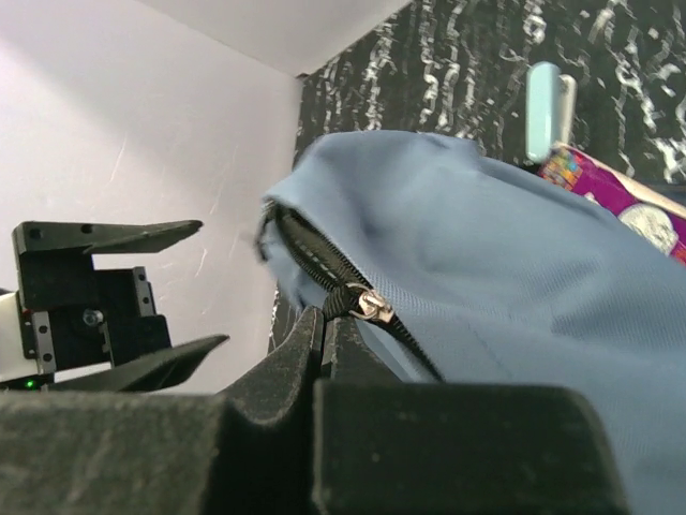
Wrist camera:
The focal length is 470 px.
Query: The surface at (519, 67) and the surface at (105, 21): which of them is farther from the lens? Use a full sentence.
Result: Out of the surface at (519, 67) and the surface at (105, 21), the one further from the camera is the surface at (105, 21).
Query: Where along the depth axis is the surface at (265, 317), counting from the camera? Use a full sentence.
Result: In camera coordinates, the surface at (265, 317) has a depth of 975 mm.
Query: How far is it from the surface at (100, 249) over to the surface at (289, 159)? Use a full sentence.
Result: A string stretched from the surface at (100, 249) to the surface at (289, 159) would measure 717 mm.
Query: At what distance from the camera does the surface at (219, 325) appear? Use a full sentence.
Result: As far as I can tell, the surface at (219, 325) is 922 mm from the camera.
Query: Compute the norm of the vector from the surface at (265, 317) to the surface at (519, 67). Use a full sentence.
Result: The direct distance between the surface at (265, 317) and the surface at (519, 67) works out to 661 mm.
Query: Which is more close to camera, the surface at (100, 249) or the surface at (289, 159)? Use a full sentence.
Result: Depth-wise, of the surface at (100, 249) and the surface at (289, 159), the nearer is the surface at (100, 249).
